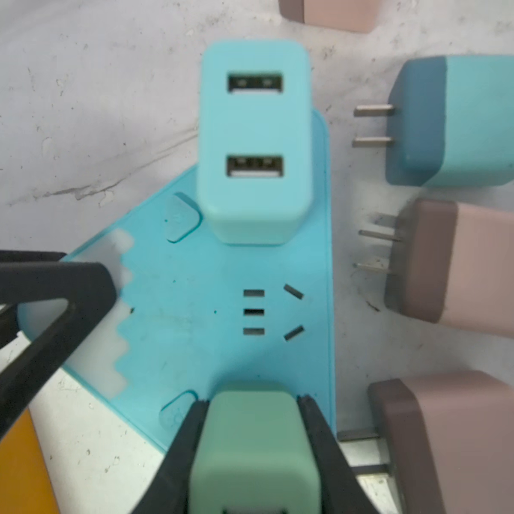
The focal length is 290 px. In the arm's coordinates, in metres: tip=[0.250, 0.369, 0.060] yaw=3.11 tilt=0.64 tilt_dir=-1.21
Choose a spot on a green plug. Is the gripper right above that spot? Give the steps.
Green plug: at (251, 444)
Spot straight below the gripper: (272, 375)
Gap right in the picture ≈ 0.010 m (as if seen from straight overhead; perspective puts the point's pixel left of the landing spot)
Gap up in the picture ≈ 0.005 m (as if seen from straight overhead; perspective puts the point's pixel below the landing spot)
Picture right, in the arm's axes = (cos(yaw), sin(yaw)) = (cos(3.11), sin(3.11)) = (-1.000, 0.032)
Picture up, in the arm's axes = (-sin(yaw), cos(yaw)) = (-0.032, -1.000)
Move = gap right × picture right + gap up × picture up = 0.010 × (-1.000, 0.032) + 0.005 × (-0.032, -1.000) = (-0.010, -0.005) m
New position = tip + move = (0.250, 0.369) + (-0.010, -0.005) = (0.240, 0.364) m
Length of the move = √((-0.010)² + (-0.005)²) = 0.011 m
Lined up (within 0.02 m)? 0.011 < 0.02, so yes
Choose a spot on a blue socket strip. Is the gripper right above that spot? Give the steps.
Blue socket strip: at (191, 312)
Spot straight below the gripper: (272, 375)
Gap right in the picture ≈ -0.021 m
Gap up in the picture ≈ 0.029 m
Picture right, in the arm's axes = (cos(yaw), sin(yaw)) = (cos(3.11), sin(3.11)) = (-1.000, 0.032)
Picture up, in the arm's axes = (-sin(yaw), cos(yaw)) = (-0.032, -1.000)
Move = gap right × picture right + gap up × picture up = -0.021 × (-1.000, 0.032) + 0.029 × (-0.032, -1.000) = (0.020, -0.030) m
New position = tip + move = (0.250, 0.369) + (0.020, -0.030) = (0.270, 0.339) m
Length of the move = √(0.020² + (-0.030)²) = 0.036 m
Lined up (within 0.02 m)? 0.036 ≥ 0.02, so no
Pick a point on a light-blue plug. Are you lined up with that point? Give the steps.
Light-blue plug: at (255, 142)
Spot straight below the gripper: (272, 375)
Gap right in the picture ≈ 0.012 m (as if seen from straight overhead; perspective puts the point's pixel left of the landing spot)
Gap up in the picture ≈ 0.068 m
Picture right, in the arm's axes = (cos(yaw), sin(yaw)) = (cos(3.11), sin(3.11)) = (-1.000, 0.032)
Picture up, in the arm's axes = (-sin(yaw), cos(yaw)) = (-0.032, -1.000)
Move = gap right × picture right + gap up × picture up = 0.012 × (-1.000, 0.032) + 0.068 × (-0.032, -1.000) = (-0.014, -0.068) m
New position = tip + move = (0.250, 0.369) + (-0.014, -0.068) = (0.236, 0.301) m
Length of the move = √((-0.014)² + (-0.068)²) = 0.069 m
Lined up (within 0.02 m)? 0.069 ≥ 0.02, so no
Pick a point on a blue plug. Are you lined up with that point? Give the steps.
Blue plug: at (467, 120)
Spot straight below the gripper: (272, 375)
Gap right in the picture ≈ 0.076 m
Gap up in the picture ≈ 0.092 m
Picture right, in the arm's axes = (cos(yaw), sin(yaw)) = (cos(3.11), sin(3.11)) = (-1.000, 0.032)
Picture up, in the arm's axes = (-sin(yaw), cos(yaw)) = (-0.032, -1.000)
Move = gap right × picture right + gap up × picture up = 0.076 × (-1.000, 0.032) + 0.092 × (-0.032, -1.000) = (-0.079, -0.090) m
New position = tip + move = (0.250, 0.369) + (-0.079, -0.090) = (0.171, 0.279) m
Length of the move = √((-0.079)² + (-0.090)²) = 0.120 m
Lined up (within 0.02 m)? 0.120 ≥ 0.02, so no
